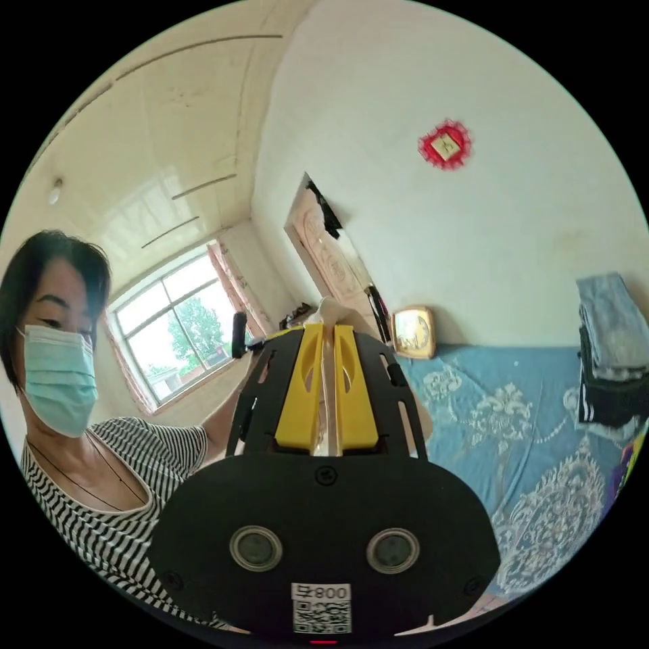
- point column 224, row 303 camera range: 397.0 cm
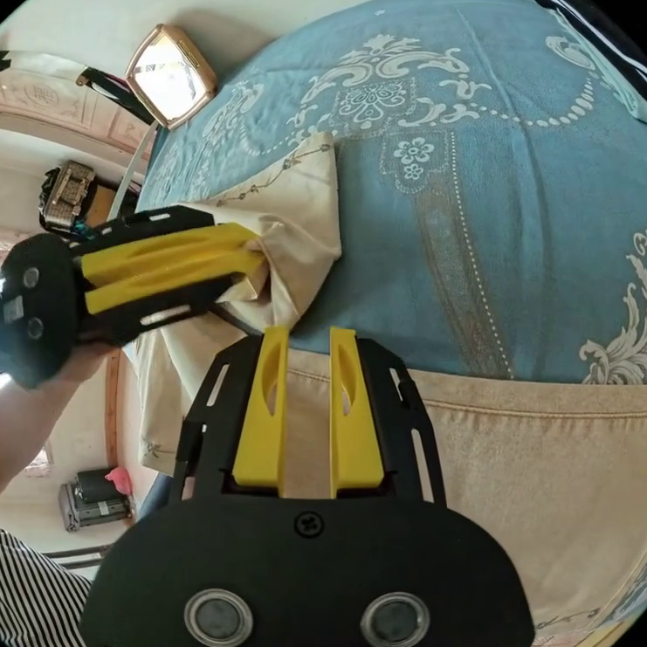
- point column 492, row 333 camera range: 17.7 cm
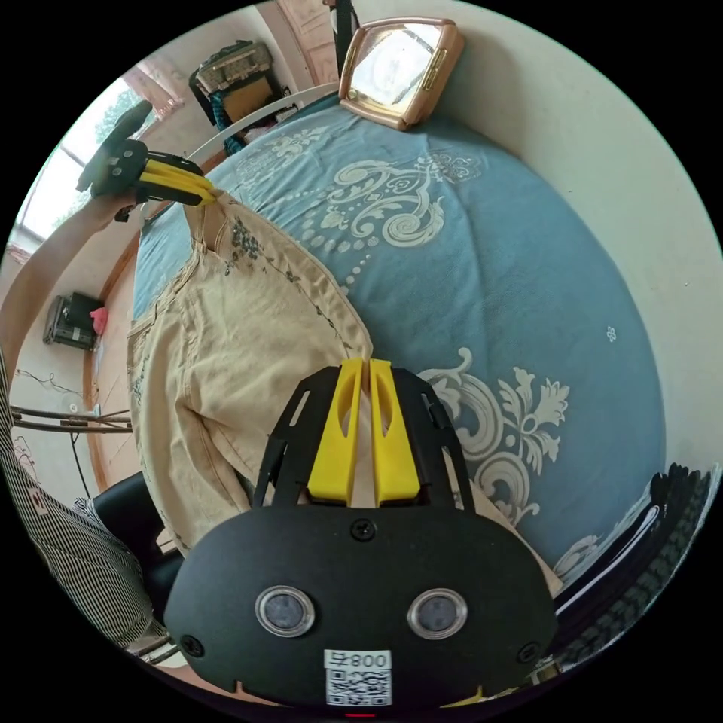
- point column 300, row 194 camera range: 37.0 cm
